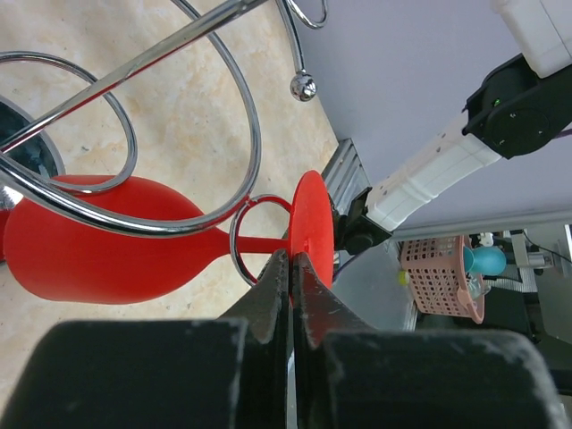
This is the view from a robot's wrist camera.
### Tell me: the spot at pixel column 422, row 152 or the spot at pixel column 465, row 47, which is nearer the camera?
the spot at pixel column 422, row 152

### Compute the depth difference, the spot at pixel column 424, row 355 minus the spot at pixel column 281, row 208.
around -54.7cm

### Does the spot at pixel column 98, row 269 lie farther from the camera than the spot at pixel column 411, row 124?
no

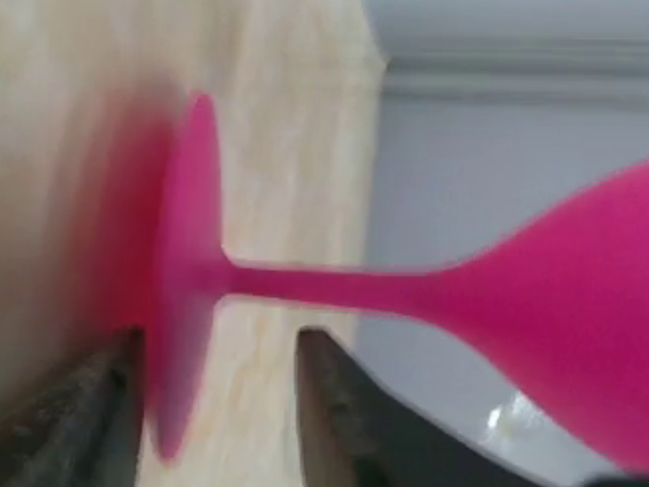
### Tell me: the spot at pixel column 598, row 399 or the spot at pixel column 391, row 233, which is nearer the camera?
the spot at pixel column 598, row 399

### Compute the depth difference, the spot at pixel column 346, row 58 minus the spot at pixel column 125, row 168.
around 19.5cm

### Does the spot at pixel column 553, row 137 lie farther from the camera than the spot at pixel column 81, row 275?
yes

